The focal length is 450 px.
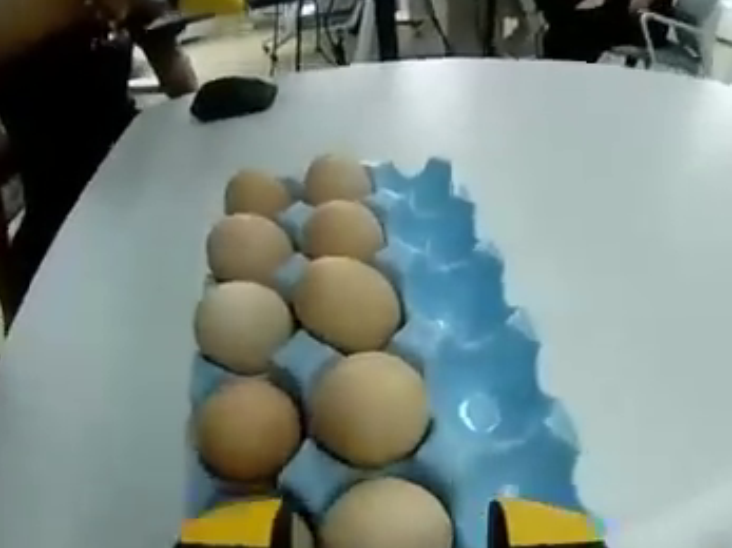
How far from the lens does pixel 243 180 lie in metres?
0.246

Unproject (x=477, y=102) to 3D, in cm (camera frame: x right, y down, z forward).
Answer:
(11.1, -17.5, 41.5)

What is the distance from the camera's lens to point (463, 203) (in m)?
0.241

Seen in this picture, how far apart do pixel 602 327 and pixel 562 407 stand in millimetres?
86

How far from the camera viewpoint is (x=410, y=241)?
0.231 metres

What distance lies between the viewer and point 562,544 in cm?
6.9

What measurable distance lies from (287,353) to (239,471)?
2.04 inches

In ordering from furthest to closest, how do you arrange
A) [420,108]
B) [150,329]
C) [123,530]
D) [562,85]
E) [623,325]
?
1. [562,85]
2. [420,108]
3. [150,329]
4. [623,325]
5. [123,530]

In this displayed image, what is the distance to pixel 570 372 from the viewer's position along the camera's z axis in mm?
198

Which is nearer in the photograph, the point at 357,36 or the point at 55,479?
the point at 55,479

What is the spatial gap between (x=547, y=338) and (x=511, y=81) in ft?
1.179

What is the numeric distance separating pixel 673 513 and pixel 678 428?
6.6cm

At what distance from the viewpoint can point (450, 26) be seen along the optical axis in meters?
2.246

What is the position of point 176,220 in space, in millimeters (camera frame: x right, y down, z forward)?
(-146, -42, 318)

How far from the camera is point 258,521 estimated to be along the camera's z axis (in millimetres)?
90

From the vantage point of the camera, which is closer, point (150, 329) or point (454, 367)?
point (454, 367)

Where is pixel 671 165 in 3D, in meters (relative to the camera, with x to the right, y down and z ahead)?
(0.274, -0.103, 0.323)

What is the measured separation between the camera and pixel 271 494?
0.141 meters

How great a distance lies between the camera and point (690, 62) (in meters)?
1.410

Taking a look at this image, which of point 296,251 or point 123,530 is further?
point 296,251

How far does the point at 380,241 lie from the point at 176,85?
0.880 meters

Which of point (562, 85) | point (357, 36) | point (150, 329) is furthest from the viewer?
point (357, 36)

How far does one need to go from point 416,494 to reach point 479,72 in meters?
0.482
